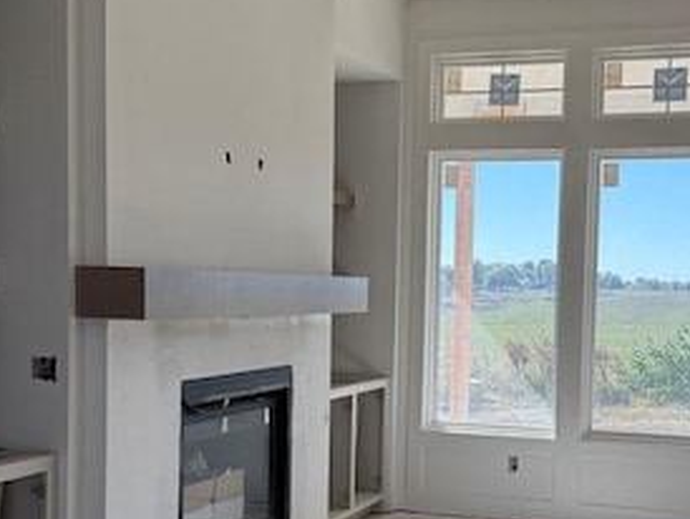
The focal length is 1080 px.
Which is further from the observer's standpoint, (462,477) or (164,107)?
(462,477)

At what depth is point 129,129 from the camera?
12.3 feet

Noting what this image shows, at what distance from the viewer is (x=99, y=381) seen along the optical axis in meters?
3.61

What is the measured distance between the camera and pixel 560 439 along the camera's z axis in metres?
6.24

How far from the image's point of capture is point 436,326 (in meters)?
6.65

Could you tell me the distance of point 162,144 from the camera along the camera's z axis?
396 cm

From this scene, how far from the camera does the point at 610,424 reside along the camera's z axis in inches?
244

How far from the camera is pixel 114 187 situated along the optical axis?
12.1ft

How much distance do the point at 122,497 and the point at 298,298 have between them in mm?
1268

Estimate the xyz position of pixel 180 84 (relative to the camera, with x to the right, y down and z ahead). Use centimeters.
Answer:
(-60, -64, 408)

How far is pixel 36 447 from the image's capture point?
3.60 metres

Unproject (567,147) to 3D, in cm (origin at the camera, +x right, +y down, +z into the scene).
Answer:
(131, -65, 629)

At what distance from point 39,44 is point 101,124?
0.32 metres

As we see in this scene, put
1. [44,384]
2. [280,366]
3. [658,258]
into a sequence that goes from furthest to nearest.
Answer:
[658,258], [280,366], [44,384]

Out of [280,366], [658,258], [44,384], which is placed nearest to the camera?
[44,384]

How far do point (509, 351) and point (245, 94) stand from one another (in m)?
2.66

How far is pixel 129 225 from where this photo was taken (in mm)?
3771

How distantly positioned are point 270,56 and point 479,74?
211cm

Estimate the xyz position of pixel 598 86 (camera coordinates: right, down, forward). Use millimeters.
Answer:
(1463, -991, 6209)

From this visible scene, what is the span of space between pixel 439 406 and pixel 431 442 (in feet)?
0.74

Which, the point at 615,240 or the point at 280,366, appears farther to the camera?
the point at 615,240

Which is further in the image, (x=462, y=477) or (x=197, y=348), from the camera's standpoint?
(x=462, y=477)

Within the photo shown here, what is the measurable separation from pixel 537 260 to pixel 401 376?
1.10 metres
